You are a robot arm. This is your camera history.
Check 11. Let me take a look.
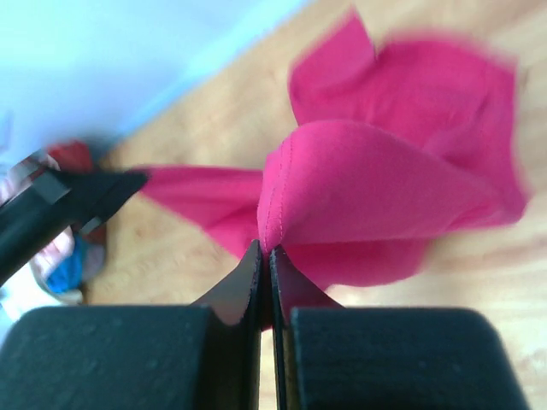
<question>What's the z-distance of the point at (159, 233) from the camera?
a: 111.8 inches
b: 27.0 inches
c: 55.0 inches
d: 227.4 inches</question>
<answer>b</answer>
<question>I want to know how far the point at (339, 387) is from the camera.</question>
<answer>1.1 inches</answer>
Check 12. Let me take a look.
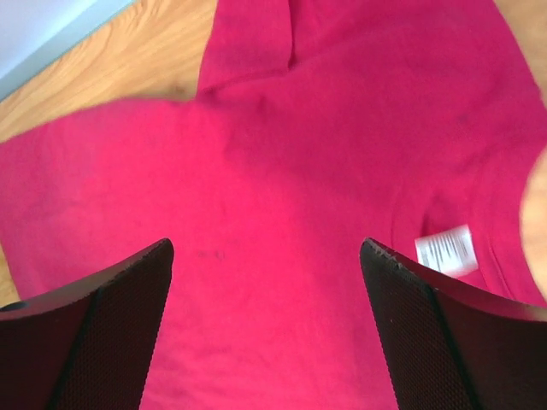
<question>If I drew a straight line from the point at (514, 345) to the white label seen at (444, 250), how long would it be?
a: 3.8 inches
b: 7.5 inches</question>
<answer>b</answer>
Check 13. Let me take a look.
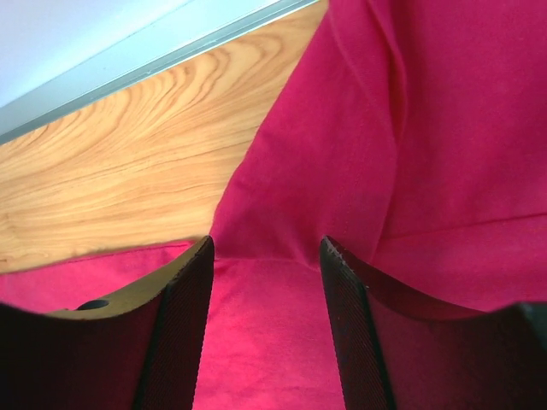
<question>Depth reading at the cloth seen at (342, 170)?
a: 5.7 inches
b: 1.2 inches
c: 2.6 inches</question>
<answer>a</answer>
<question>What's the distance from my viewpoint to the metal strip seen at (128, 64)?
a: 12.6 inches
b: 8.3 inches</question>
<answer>b</answer>
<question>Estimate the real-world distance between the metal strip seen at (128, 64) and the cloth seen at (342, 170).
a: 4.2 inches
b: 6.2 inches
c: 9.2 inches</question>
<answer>b</answer>
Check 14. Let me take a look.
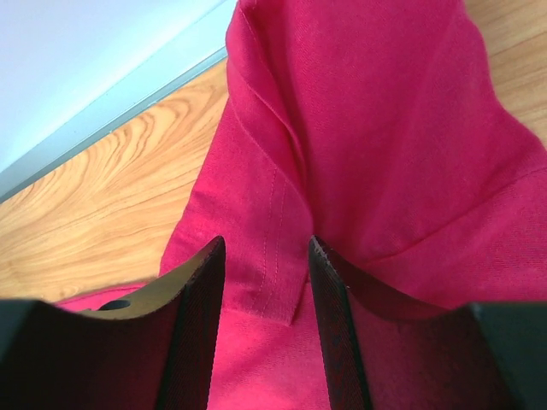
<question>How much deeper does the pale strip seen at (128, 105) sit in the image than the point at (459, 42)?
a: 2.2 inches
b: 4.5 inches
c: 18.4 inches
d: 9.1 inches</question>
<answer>b</answer>
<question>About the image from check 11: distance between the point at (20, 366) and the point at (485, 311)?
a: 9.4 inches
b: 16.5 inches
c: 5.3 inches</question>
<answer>b</answer>
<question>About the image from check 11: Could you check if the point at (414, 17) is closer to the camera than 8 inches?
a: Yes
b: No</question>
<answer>b</answer>
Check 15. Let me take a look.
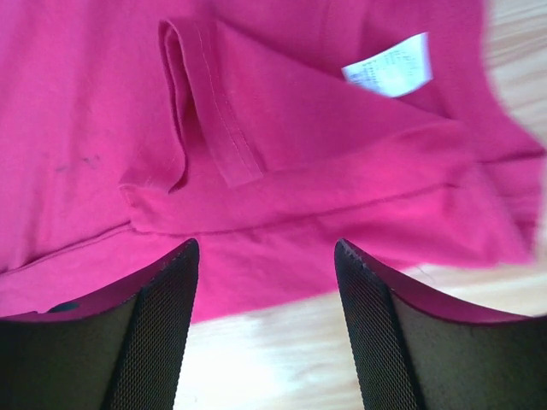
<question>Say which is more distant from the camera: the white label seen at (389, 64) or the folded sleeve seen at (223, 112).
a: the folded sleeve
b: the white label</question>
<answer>a</answer>
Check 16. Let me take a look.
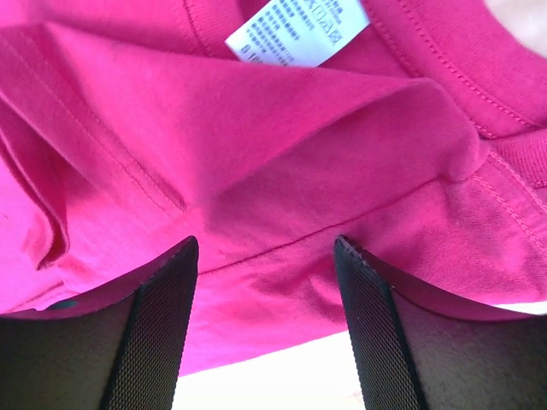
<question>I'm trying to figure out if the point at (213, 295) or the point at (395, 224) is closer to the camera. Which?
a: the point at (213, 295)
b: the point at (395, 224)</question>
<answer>b</answer>
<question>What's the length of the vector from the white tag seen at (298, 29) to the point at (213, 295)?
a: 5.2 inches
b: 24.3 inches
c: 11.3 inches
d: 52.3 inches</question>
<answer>a</answer>
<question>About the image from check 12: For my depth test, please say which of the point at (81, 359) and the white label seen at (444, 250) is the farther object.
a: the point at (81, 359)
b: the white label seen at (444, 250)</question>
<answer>b</answer>
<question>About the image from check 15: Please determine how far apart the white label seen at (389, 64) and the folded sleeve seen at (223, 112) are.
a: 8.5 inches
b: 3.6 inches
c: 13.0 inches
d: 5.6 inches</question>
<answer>b</answer>
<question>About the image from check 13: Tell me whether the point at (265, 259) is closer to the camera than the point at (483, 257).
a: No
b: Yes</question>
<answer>a</answer>
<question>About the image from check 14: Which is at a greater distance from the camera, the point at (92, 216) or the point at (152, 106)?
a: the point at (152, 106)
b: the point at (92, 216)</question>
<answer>b</answer>
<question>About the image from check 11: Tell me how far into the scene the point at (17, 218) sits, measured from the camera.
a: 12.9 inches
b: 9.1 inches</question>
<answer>a</answer>
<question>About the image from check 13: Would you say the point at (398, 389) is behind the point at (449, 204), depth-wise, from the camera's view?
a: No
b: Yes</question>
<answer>a</answer>
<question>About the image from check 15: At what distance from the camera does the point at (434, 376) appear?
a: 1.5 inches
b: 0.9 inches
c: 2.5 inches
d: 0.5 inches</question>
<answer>c</answer>
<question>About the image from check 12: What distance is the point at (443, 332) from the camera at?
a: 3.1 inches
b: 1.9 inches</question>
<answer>a</answer>
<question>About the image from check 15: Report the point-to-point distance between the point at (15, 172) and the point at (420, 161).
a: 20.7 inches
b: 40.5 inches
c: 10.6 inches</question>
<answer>c</answer>
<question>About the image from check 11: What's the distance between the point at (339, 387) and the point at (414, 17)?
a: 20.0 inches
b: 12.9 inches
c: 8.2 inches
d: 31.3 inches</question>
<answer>a</answer>
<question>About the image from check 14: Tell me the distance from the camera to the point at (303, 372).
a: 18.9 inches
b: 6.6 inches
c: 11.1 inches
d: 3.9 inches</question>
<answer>b</answer>
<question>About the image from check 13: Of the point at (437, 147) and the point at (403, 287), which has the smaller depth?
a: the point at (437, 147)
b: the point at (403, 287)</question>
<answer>b</answer>
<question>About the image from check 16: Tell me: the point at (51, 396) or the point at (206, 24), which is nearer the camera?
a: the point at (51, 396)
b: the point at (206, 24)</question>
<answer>a</answer>
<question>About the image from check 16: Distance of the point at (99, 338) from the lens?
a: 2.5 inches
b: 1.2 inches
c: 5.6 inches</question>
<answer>a</answer>
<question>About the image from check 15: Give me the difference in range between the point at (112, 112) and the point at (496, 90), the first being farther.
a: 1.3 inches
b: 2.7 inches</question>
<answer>a</answer>
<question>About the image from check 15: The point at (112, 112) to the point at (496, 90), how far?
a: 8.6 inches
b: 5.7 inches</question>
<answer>a</answer>
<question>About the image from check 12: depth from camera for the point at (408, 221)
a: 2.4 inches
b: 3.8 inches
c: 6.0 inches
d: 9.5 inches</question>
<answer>d</answer>
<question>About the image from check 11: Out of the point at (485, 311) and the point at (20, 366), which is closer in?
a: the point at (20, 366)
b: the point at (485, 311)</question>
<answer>a</answer>
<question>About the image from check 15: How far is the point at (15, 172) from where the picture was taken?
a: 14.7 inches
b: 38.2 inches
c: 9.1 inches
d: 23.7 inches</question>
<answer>c</answer>
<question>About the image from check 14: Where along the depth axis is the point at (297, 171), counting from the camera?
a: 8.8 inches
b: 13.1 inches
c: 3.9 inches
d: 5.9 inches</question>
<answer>d</answer>
